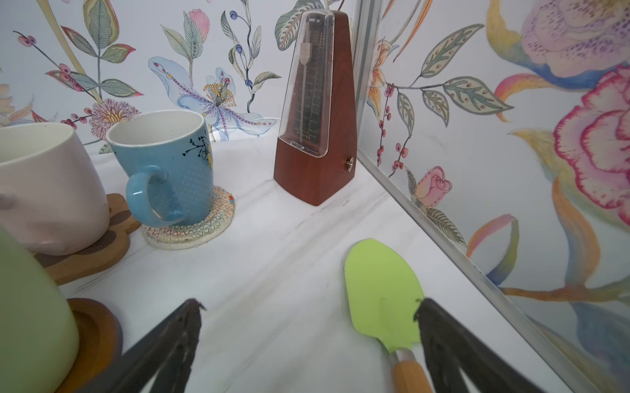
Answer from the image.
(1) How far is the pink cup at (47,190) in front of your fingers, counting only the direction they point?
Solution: 9.7 centimetres
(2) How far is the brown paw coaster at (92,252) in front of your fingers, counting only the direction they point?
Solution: 11.2 centimetres
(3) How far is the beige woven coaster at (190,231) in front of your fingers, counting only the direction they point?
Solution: 14.0 centimetres
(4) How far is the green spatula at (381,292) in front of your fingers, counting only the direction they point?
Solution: 7.8 centimetres
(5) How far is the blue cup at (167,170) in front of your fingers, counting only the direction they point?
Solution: 12.1 centimetres
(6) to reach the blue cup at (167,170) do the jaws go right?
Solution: No
